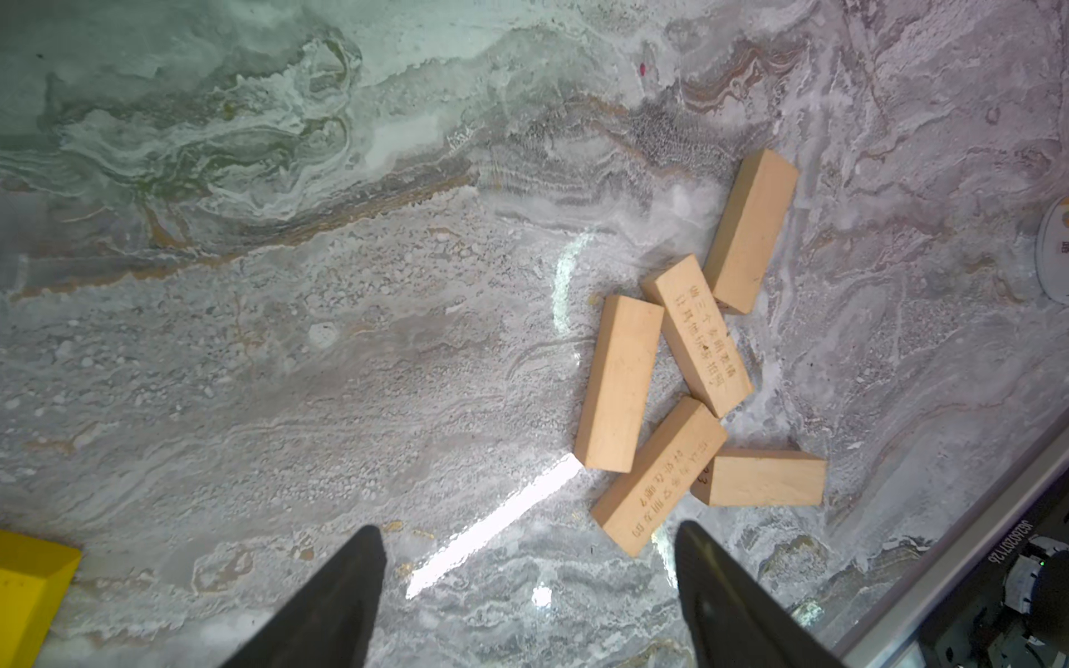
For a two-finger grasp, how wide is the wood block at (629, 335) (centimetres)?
Roughly 3 cm.
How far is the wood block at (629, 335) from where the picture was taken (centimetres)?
Roughly 17 cm.
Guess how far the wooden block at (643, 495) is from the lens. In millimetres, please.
Roughly 178 mm.
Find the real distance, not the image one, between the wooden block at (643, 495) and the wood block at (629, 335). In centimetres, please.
Roughly 7 cm.
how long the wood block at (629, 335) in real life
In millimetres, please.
Roughly 74 mm.
